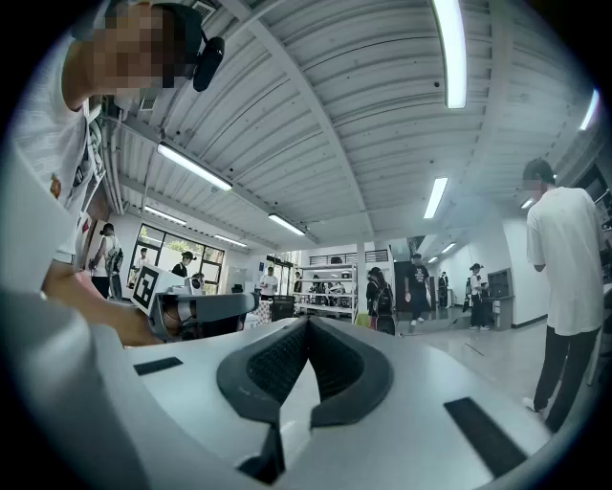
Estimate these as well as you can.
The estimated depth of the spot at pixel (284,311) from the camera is 306.0 centimeters.
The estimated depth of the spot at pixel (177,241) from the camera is 444.4 centimeters.
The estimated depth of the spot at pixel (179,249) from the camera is 451.5 centimeters.
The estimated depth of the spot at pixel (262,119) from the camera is 143.2 centimeters.
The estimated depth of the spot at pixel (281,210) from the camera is 344.7 centimeters.
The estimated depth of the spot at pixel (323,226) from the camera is 423.8 centimeters.
